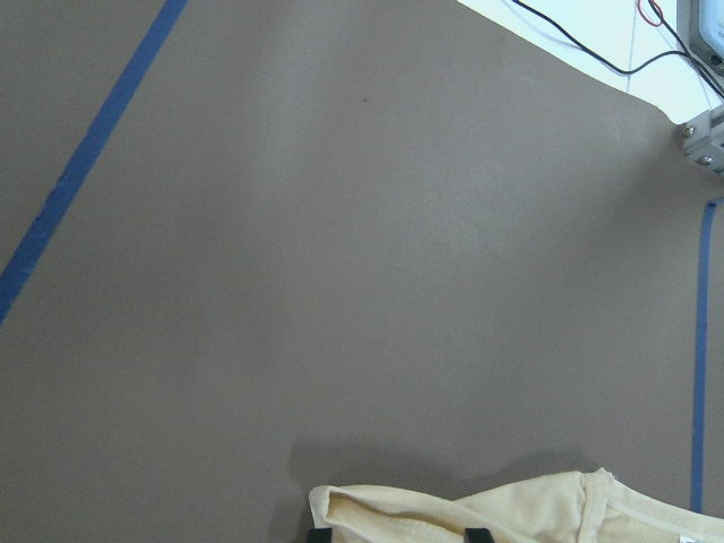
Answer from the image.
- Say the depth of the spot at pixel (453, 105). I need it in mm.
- 346 mm or so.
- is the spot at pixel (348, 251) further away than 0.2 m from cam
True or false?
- True.
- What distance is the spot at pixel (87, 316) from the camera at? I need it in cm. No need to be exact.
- Maybe 23 cm.
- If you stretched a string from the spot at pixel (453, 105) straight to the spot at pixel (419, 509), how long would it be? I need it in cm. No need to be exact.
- My estimate is 24 cm.
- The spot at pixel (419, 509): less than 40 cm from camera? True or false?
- True.
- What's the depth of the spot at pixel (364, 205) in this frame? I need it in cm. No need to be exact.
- 30 cm or so.
